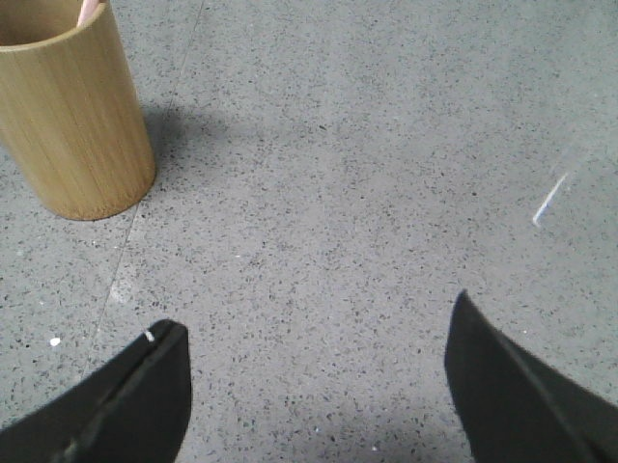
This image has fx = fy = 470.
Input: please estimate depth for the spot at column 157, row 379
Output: approximately 9.5 centimeters
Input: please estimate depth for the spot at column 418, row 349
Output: approximately 28.0 centimeters
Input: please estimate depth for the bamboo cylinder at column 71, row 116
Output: approximately 24.7 centimeters
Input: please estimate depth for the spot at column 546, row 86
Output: approximately 42.9 centimeters
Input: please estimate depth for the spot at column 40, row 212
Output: approximately 31.8 centimeters
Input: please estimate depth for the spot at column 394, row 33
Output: approximately 46.2 centimeters
